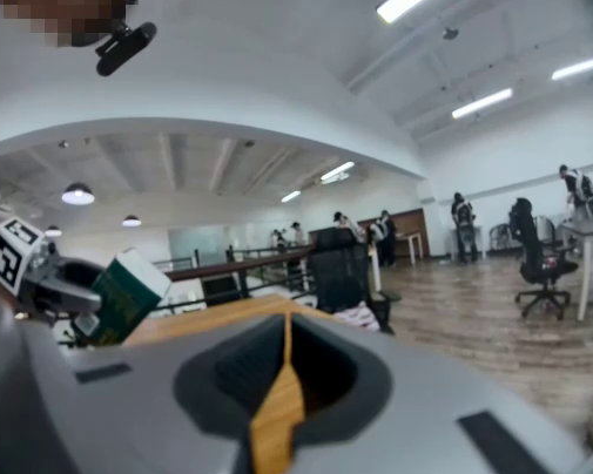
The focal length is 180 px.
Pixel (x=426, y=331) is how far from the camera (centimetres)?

149.1 centimetres

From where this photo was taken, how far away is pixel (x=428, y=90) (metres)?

2.415 metres

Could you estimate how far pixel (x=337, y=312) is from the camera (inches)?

52.7 inches

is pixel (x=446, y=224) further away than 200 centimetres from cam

yes

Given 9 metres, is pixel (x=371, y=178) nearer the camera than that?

yes

